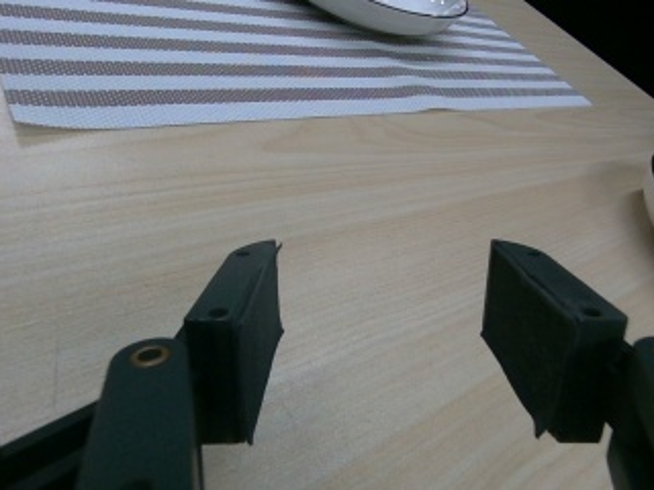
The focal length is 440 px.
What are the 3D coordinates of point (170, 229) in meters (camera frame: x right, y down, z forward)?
(-0.055, -0.005, 0.158)

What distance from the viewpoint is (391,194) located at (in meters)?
0.213

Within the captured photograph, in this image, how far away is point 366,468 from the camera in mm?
126

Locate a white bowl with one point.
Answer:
(397, 11)

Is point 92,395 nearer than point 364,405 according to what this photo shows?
Yes

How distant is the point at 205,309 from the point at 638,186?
36.0 centimetres

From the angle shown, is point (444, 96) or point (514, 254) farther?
point (444, 96)

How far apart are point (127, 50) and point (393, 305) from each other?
6.98 inches

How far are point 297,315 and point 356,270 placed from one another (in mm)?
34

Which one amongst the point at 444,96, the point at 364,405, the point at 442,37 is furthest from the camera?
the point at 442,37

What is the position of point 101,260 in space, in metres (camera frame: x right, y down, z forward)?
(-0.071, 0.005, 0.142)

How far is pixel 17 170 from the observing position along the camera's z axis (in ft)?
0.504

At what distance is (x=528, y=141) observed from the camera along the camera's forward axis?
0.304 m

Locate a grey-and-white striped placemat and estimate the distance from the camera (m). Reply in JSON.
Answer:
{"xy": [254, 70], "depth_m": 0.244}

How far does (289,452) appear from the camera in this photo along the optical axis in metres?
0.123

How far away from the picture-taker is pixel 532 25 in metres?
0.517

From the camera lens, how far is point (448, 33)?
39.4cm

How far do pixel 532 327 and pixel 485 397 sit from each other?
8.8 cm

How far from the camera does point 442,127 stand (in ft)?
0.899
